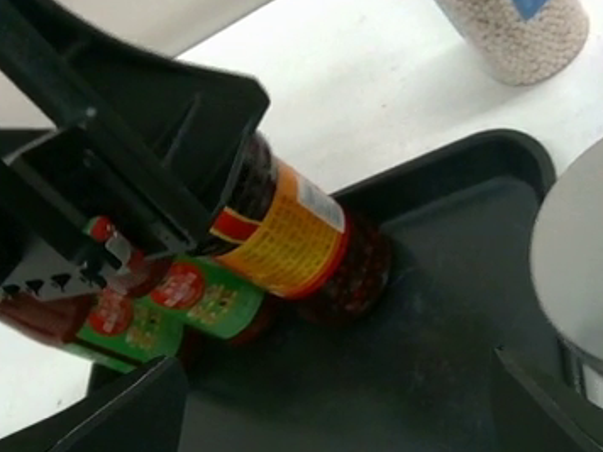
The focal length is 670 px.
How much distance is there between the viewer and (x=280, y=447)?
14.05 inches

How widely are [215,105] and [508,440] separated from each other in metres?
0.162

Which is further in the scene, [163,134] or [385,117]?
[385,117]

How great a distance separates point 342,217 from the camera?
1.104ft

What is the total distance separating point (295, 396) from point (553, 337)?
150 millimetres

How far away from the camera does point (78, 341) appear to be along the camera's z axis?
393 millimetres

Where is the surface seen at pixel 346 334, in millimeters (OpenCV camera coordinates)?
(25, 60, 363)

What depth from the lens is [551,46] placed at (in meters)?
0.338

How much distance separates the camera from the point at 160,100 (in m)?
0.227

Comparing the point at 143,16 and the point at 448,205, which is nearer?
the point at 448,205

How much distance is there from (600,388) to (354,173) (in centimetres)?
21.1

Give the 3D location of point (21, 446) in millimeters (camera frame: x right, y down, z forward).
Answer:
(-39, 31, 94)

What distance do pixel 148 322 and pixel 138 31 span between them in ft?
1.291

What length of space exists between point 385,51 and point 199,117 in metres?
0.255

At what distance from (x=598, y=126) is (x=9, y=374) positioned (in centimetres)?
53.5

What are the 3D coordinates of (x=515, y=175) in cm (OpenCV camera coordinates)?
(10.9, -2.6, 33.3)

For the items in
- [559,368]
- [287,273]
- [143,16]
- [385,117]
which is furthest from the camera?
[143,16]

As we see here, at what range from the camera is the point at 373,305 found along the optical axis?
1.156 feet

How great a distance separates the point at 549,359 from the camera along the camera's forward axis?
10.91 inches

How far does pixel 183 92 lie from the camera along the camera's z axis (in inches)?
9.22

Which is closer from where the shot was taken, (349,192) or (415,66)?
(349,192)

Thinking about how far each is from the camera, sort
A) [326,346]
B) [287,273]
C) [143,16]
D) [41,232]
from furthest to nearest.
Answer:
1. [143,16]
2. [326,346]
3. [287,273]
4. [41,232]

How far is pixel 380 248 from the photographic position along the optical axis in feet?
1.158
